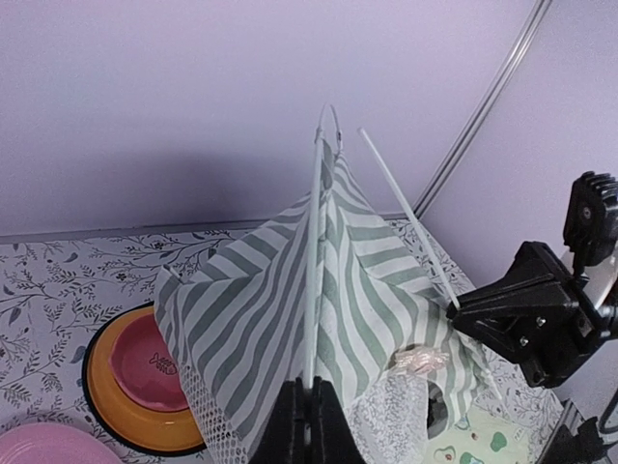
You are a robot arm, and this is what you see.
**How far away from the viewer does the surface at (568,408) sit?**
22.4 in.

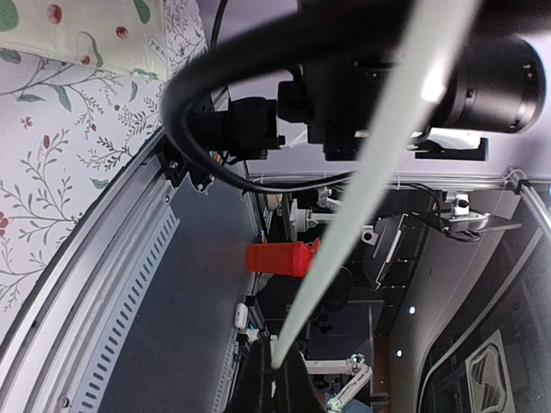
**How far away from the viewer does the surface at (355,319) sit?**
136.9 in.

